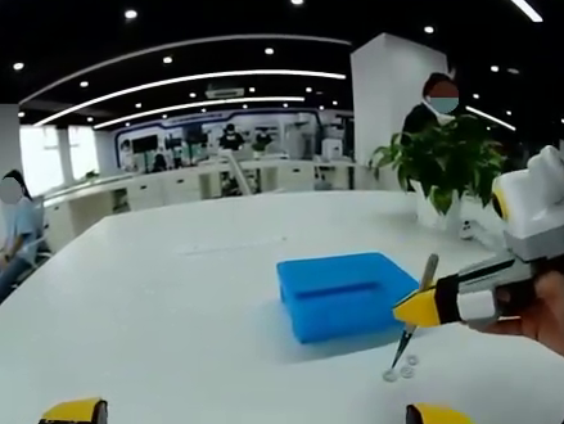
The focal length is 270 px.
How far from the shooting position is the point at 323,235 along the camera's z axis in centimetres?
63.7

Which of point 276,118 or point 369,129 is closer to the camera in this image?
point 369,129

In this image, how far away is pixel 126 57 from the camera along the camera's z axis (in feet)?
9.323

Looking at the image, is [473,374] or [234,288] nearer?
[473,374]

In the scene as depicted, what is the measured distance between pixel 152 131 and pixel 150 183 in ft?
9.715

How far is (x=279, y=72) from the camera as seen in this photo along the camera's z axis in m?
4.229

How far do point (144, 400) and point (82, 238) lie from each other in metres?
0.769

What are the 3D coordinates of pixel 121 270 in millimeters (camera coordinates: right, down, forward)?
(-334, 109, 484)

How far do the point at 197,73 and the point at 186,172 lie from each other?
2591 millimetres

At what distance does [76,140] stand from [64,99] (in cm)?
113.5

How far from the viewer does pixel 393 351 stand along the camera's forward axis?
0.863 feet

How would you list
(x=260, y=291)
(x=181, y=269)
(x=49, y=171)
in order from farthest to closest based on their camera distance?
(x=49, y=171) > (x=181, y=269) > (x=260, y=291)

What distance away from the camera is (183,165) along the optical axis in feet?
16.236

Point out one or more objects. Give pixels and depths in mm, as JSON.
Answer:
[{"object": "washers", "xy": [407, 373], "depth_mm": 227}, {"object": "container", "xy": [342, 293], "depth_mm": 378}, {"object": "potted plant", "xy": [449, 158], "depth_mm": 562}]

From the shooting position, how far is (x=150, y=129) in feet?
15.981

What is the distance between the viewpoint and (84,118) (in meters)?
4.377

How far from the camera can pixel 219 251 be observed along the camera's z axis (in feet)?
1.847

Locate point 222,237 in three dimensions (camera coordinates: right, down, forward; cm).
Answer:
(-14.5, 6.0, 65.3)
